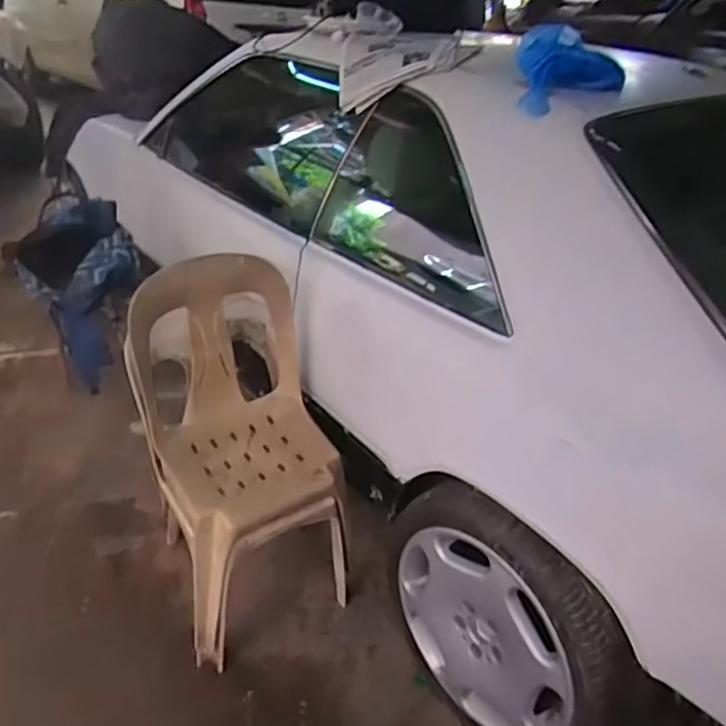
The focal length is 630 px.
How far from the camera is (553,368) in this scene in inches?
44.63

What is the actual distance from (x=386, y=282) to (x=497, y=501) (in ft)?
1.778

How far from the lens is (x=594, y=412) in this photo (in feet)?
3.636

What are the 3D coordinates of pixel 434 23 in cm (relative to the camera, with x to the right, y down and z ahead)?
(21.3, -101.7, 187.7)

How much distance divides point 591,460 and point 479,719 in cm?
73.4

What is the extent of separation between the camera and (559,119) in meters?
1.175

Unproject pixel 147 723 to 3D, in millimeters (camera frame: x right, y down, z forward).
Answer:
(-506, 845, 1471)

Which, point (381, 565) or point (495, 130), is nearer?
point (495, 130)

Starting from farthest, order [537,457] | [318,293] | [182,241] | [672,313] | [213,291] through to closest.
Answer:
[182,241], [318,293], [213,291], [537,457], [672,313]

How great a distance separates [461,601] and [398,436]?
39.1 cm

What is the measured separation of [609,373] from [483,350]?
0.241 meters

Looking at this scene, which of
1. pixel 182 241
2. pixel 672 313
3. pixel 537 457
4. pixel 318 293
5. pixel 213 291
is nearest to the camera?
pixel 672 313

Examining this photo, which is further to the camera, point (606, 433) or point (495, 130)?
point (495, 130)

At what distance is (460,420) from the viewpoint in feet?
4.261

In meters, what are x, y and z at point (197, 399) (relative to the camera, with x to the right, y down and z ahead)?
(-0.407, 0.090, 1.543)

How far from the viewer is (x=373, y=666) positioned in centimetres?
160.3

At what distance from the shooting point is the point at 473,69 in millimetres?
1382

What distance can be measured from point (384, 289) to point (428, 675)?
3.176 feet

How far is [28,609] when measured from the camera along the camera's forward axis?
168.7cm

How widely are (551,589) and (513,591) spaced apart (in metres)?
0.093

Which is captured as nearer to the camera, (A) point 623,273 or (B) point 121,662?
(A) point 623,273

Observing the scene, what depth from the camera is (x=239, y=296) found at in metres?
1.611

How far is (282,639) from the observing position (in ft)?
5.378
